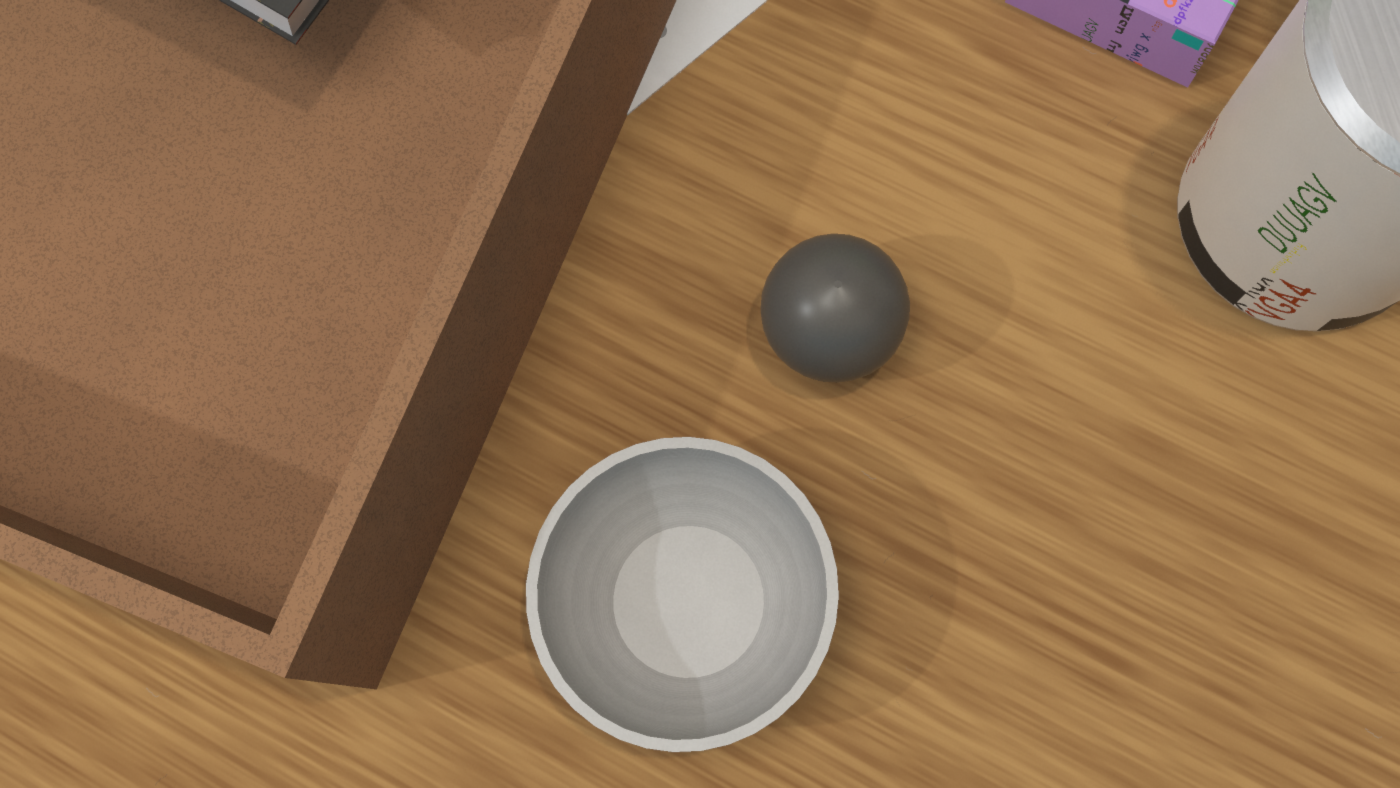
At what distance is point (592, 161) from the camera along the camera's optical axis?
41.1 cm

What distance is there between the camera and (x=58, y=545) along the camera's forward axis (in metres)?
0.334

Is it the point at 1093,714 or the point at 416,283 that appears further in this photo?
the point at 416,283

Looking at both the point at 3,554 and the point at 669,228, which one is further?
the point at 669,228

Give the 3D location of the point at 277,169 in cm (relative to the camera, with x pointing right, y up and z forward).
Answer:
(-13.5, 7.2, 42.9)

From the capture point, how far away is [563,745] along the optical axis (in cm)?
38.2

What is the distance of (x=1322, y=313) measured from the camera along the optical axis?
1.246 feet

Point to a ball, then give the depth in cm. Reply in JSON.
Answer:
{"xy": [835, 308], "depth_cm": 36.6}

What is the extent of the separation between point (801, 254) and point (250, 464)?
0.580 ft

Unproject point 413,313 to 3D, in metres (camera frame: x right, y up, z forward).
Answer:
(-0.088, 0.025, 0.414)

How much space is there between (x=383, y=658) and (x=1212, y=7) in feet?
1.008

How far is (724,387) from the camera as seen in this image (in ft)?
1.331

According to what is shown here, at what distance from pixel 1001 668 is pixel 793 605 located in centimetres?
6.2

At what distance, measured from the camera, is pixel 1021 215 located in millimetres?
414

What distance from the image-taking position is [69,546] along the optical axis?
0.347m

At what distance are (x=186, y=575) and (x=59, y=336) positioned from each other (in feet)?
0.290

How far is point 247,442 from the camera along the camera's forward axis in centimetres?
40.7
